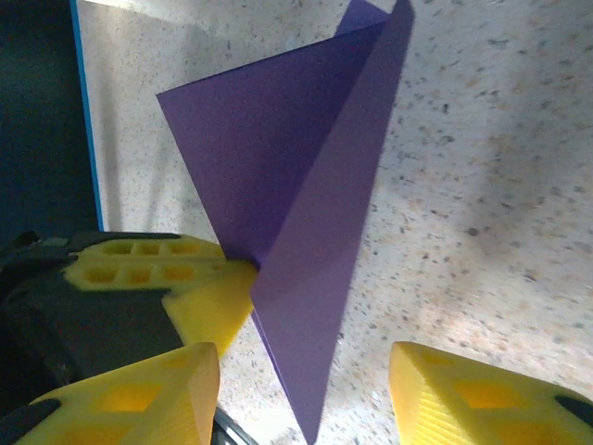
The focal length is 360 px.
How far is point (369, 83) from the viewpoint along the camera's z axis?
110 millimetres

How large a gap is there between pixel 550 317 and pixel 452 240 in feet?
0.14

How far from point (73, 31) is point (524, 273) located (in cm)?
70.9

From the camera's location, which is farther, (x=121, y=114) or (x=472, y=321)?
(x=121, y=114)

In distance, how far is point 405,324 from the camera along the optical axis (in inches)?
6.54

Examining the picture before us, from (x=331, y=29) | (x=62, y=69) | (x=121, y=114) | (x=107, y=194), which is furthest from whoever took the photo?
(x=62, y=69)

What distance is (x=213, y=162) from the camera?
117 millimetres

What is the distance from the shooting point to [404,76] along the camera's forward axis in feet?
0.49

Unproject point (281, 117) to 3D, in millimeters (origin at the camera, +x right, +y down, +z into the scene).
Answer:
(-5, -34, 112)

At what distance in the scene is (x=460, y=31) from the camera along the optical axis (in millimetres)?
131

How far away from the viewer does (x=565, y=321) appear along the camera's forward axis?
0.12m

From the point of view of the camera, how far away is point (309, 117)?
11.3 centimetres

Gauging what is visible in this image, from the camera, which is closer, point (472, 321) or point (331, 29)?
point (472, 321)

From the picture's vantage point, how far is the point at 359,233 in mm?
132

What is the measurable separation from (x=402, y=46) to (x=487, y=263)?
0.08 m

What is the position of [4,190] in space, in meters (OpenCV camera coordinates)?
(-0.441, -0.054, 0.538)

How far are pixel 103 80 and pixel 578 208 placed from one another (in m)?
0.52

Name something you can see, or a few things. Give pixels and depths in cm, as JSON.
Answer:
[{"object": "paper plane", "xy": [296, 185], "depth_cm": 12.2}]
